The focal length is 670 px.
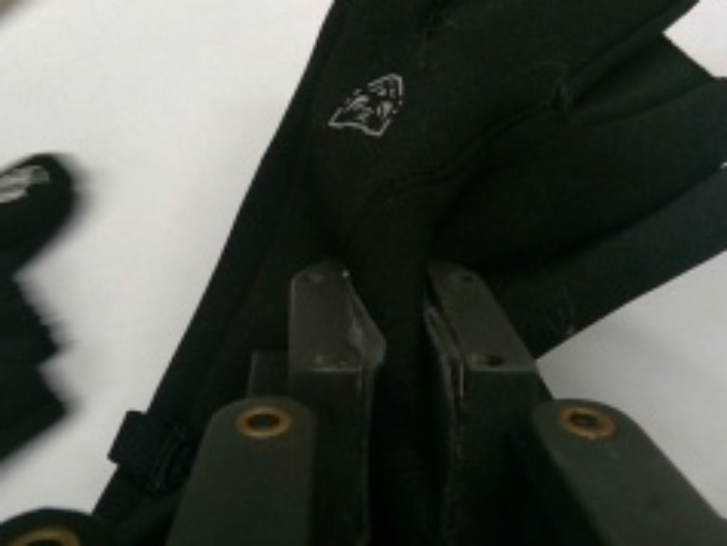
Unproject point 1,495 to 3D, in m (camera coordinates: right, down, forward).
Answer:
(-0.093, 0.057, 0.165)

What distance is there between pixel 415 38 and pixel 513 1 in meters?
0.02

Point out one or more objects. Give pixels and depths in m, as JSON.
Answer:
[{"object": "black glove", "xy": [489, 96], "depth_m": 0.113}]

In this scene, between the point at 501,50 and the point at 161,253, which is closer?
the point at 501,50

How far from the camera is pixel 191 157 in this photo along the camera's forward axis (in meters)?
0.22

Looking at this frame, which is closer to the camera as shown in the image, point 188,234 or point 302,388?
point 302,388

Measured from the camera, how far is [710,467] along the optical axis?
0.17 metres

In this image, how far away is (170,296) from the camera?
194 millimetres

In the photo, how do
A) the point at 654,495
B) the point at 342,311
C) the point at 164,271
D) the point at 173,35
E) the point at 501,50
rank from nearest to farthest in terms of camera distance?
the point at 654,495 → the point at 342,311 → the point at 501,50 → the point at 164,271 → the point at 173,35

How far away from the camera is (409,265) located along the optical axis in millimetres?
105

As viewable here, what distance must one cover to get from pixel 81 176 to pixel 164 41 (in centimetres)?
6.6

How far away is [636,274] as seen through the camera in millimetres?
134

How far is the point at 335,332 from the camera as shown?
0.09 m

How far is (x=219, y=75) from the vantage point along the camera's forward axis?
0.784ft

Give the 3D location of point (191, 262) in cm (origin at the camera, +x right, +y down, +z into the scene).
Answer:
(-5.2, -0.3, 19.9)

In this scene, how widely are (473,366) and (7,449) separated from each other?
0.15 metres

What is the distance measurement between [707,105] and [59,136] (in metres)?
0.20

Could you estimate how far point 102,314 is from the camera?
19.1 cm
